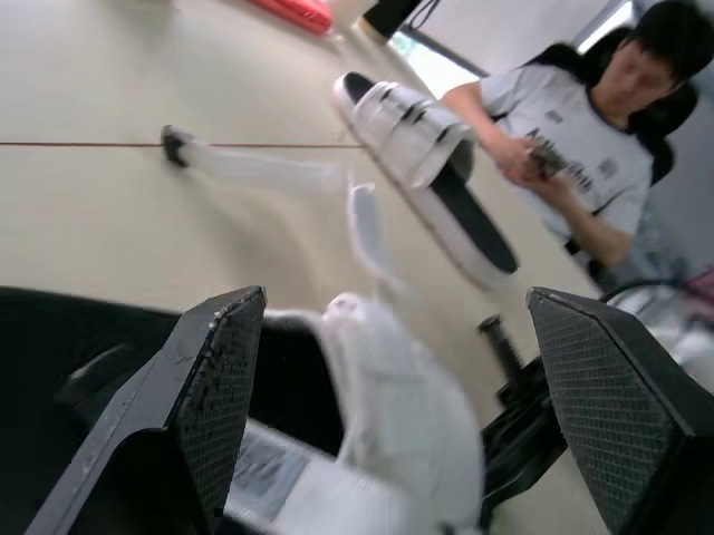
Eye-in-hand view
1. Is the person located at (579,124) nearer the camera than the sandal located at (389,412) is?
Nope.
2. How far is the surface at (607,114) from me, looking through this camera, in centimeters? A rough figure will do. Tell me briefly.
It's about 106 cm away.
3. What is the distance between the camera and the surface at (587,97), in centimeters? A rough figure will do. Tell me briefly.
It's about 107 cm away.
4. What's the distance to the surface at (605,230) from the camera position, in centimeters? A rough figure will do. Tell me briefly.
Around 105 cm.
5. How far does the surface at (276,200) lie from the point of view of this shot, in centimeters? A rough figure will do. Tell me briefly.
It's about 29 cm away.
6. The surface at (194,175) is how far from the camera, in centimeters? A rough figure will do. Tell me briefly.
The surface at (194,175) sits about 26 cm away.
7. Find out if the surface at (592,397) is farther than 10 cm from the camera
Nope.
